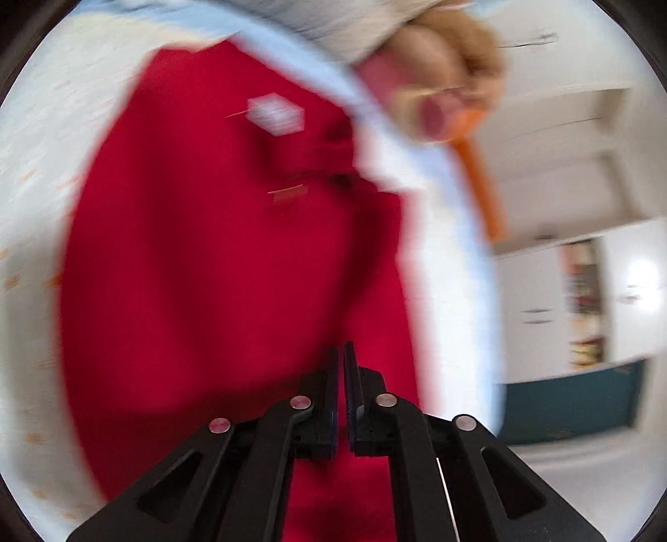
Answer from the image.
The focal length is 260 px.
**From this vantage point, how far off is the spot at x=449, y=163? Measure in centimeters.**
I'd say 78.3 centimeters.

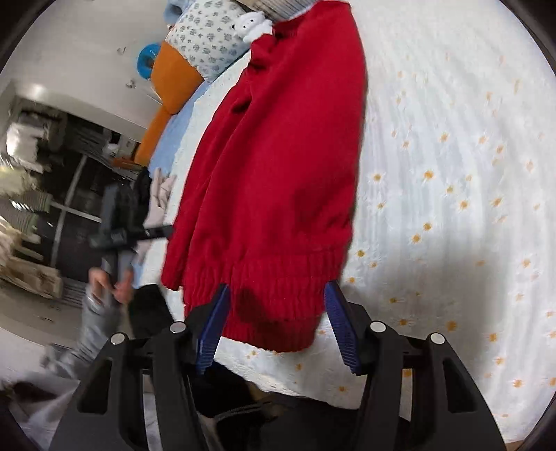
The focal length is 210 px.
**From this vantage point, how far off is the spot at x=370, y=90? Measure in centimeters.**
I'd say 17.7 centimeters.

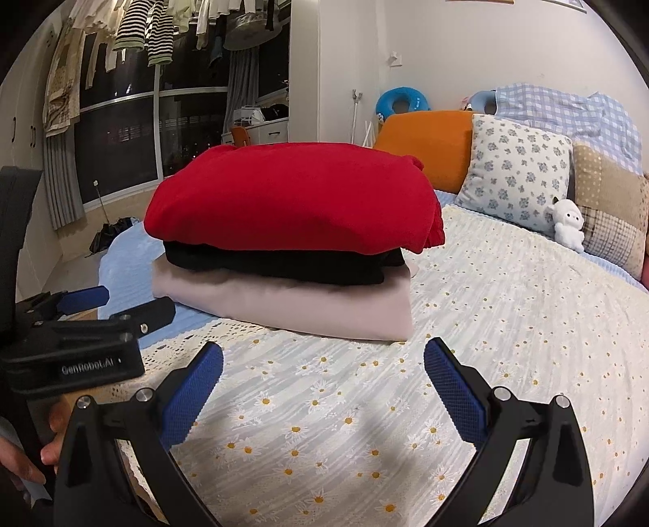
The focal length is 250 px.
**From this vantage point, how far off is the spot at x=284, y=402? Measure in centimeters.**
I'd say 17.2 centimeters.

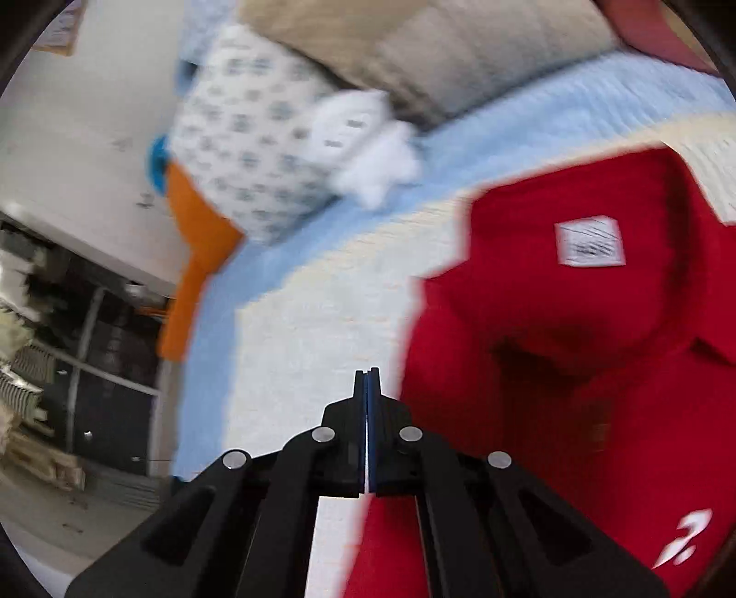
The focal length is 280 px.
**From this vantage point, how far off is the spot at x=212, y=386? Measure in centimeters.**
I'd say 60.3 centimeters.

